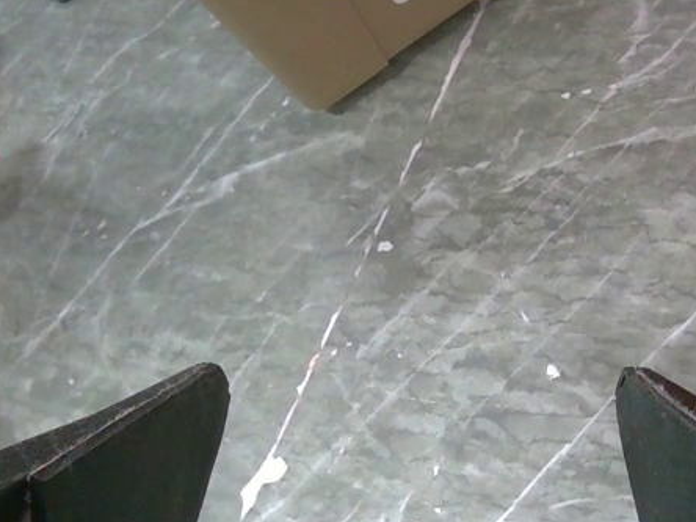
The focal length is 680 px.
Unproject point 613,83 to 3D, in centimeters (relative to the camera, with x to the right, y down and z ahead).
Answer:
(13.5, -9.0, 33.3)

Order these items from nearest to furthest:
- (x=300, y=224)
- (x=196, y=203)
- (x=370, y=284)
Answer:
1. (x=370, y=284)
2. (x=300, y=224)
3. (x=196, y=203)

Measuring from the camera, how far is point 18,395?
1.447 ft

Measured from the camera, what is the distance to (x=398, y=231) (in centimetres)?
35.9

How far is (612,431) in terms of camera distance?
0.271 metres

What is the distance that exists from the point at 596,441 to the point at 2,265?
408 millimetres

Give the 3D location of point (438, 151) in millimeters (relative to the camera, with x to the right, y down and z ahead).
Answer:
(50, -59, 367)

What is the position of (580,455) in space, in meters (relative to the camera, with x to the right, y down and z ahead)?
(0.099, 0.082, 0.274)

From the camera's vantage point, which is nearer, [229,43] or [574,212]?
[574,212]

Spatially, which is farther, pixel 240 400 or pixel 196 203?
pixel 196 203

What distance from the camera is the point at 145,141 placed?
0.477 meters

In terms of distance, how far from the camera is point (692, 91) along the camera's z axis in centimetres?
31.2

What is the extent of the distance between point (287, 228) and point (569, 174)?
0.522 feet

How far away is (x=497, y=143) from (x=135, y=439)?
10.99 inches

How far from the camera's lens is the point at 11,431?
433 mm

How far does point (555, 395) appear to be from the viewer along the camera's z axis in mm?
288

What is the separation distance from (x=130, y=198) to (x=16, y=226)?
0.323 feet

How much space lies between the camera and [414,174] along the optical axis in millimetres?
368

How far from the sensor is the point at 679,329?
0.274 m

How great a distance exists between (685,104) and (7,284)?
0.433 m

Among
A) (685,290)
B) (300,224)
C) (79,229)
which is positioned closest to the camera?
(685,290)

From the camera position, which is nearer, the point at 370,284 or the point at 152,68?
the point at 370,284

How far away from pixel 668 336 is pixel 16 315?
0.399 meters
